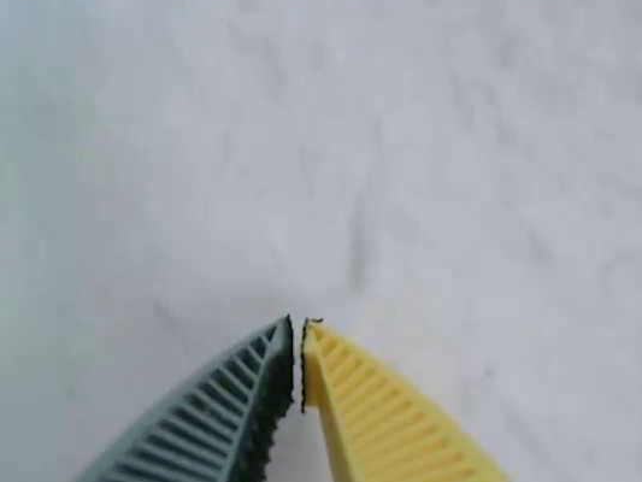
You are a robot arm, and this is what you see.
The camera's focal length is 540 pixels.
The camera is separated from the spot at pixel (552, 462) by 128 mm.
From the viewpoint of this photo, the spot at pixel (137, 231) is 154 mm away.
From the look of it, the spot at pixel (57, 110) is 162 mm from the camera.
The spot at pixel (365, 48) is at a depth of 146 mm.
The distance from the camera to the spot at pixel (92, 171) comes out to 158 mm.
The z-distance from the camera to the spot at pixel (106, 251) is 155 mm.
